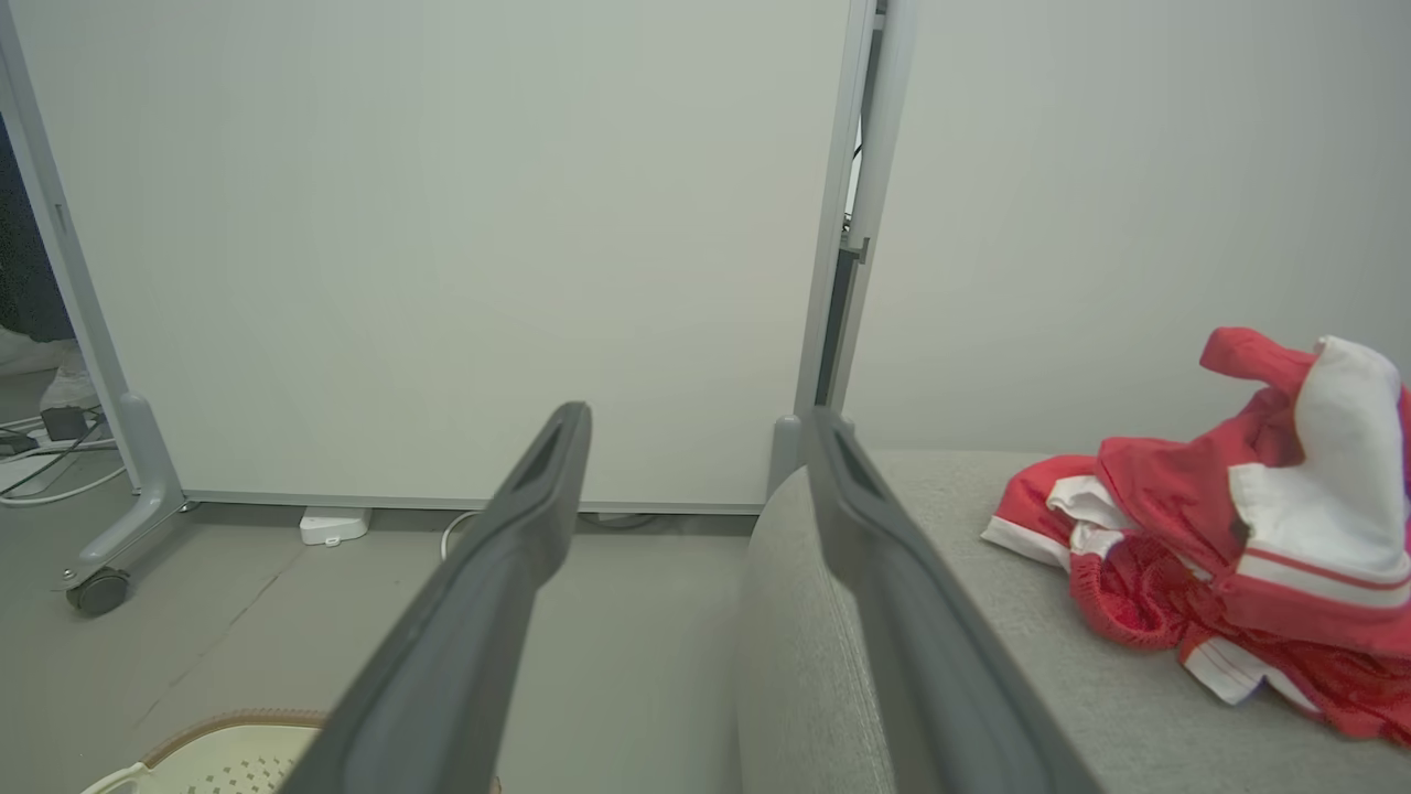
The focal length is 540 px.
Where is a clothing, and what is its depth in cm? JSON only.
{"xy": [1214, 517], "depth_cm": 25.6}
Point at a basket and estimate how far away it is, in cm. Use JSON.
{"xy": [211, 755], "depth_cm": 42.1}
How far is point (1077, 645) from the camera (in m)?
0.279
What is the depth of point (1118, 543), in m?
0.294
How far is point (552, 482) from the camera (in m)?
0.087
